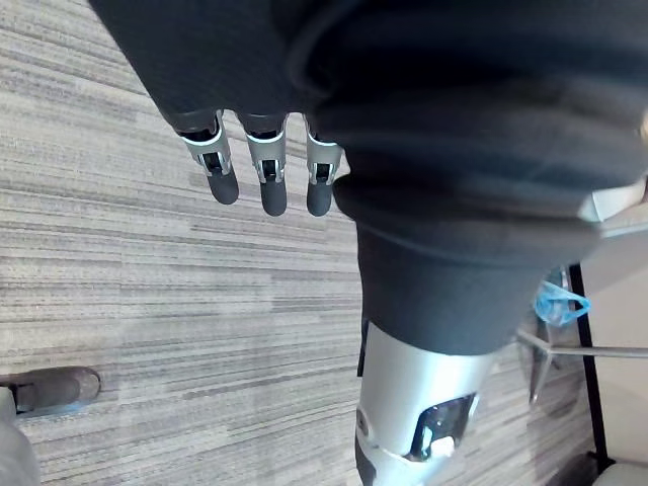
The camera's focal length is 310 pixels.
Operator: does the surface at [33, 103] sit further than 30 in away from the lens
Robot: nope
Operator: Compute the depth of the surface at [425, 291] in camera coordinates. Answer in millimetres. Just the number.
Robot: 69
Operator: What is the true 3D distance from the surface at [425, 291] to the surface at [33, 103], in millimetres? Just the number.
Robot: 731
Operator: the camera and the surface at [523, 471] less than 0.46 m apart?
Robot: nope
